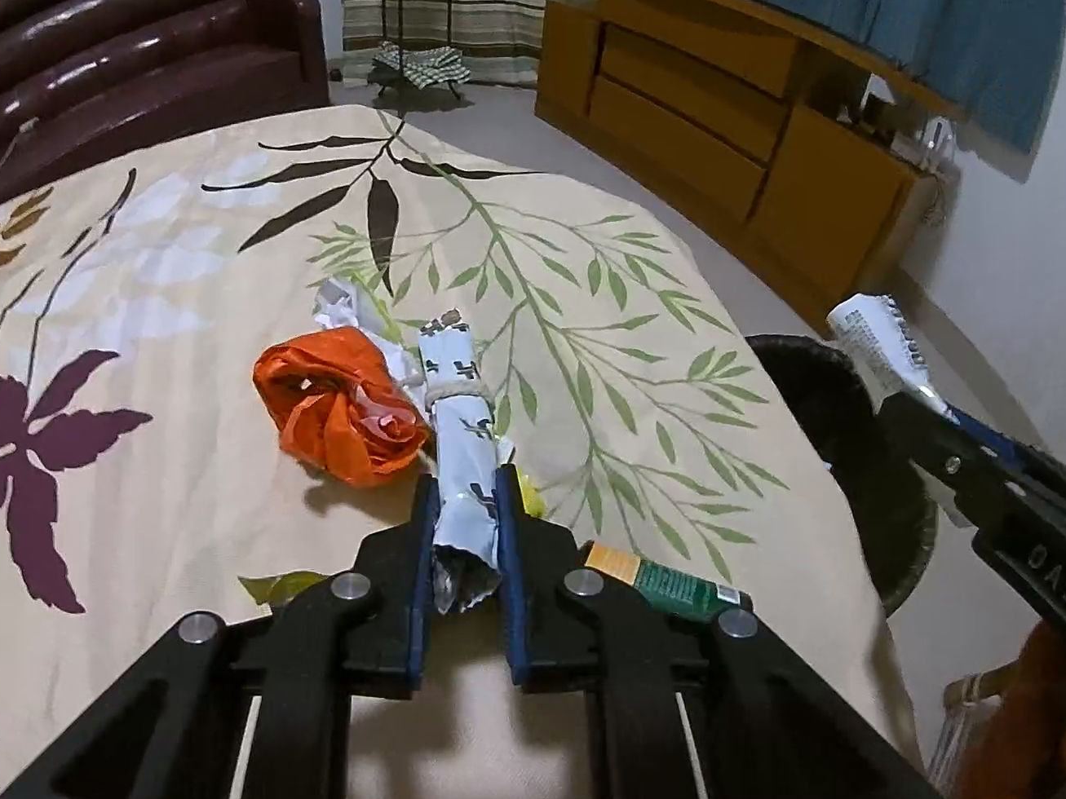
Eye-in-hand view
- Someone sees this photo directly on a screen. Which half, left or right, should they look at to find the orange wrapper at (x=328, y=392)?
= left
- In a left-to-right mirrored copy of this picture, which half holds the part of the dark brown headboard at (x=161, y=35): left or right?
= right
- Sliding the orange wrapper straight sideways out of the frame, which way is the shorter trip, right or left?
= left
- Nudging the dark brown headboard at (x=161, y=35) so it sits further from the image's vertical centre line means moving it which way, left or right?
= left
